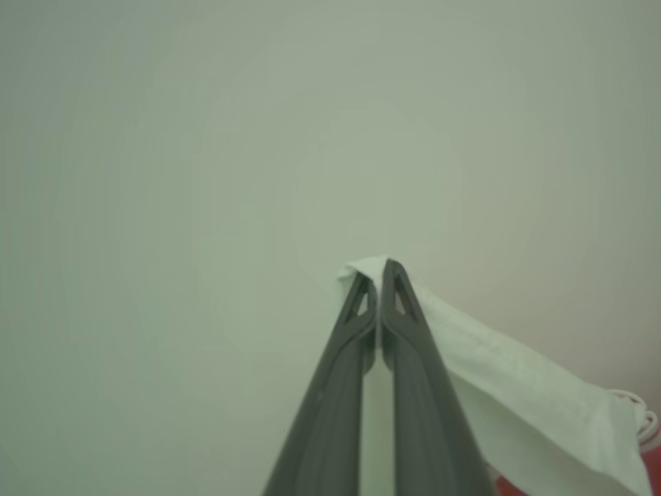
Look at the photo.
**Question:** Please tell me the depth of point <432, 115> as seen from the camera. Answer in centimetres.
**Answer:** Around 29.2 cm.

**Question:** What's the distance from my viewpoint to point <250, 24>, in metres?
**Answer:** Around 0.257 m.

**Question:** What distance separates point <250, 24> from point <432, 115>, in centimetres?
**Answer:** Around 16.0 cm.

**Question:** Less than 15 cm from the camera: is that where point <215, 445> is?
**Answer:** No.

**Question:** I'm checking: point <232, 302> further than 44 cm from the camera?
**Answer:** No.

